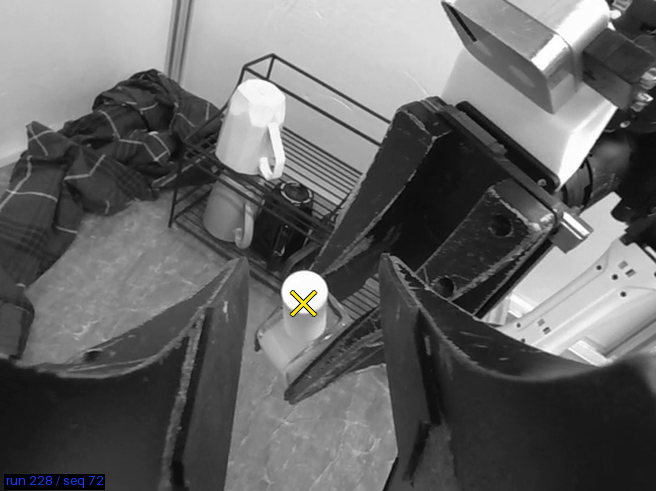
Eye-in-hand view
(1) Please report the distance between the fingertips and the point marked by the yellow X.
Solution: roughly 1.3 centimetres
